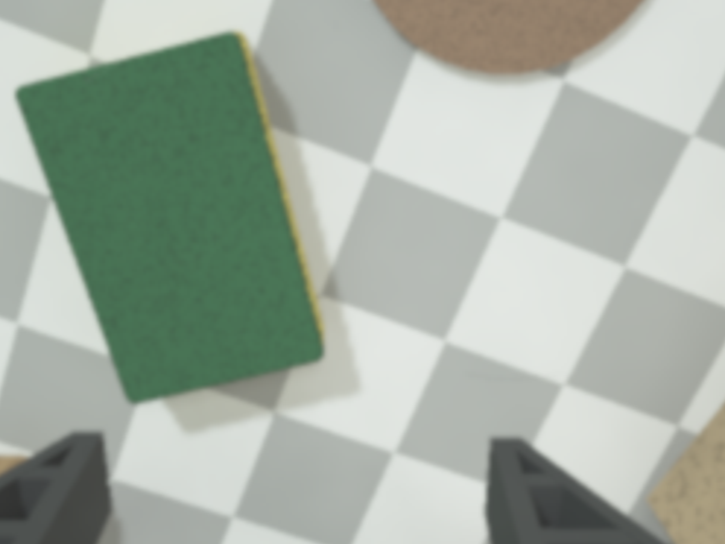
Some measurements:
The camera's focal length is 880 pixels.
1. i need the depth for the sponge at pixel (176, 214)
246 mm
2. How far is pixel (226, 440) from where the picture was taken?
292 mm
3. How far does pixel (396, 279) lie from the point of view of this shot?
279 mm
4. Please tell me the depth of pixel (241, 153) as seen from the camera.
242 mm
5. In this picture, how far from the camera is pixel (662, 71)?
266 mm
6. What's the distance to pixel (57, 428) from the camera position?
288 mm
7. Please tell me the depth of pixel (48, 68) as seen from the camera.
259 mm
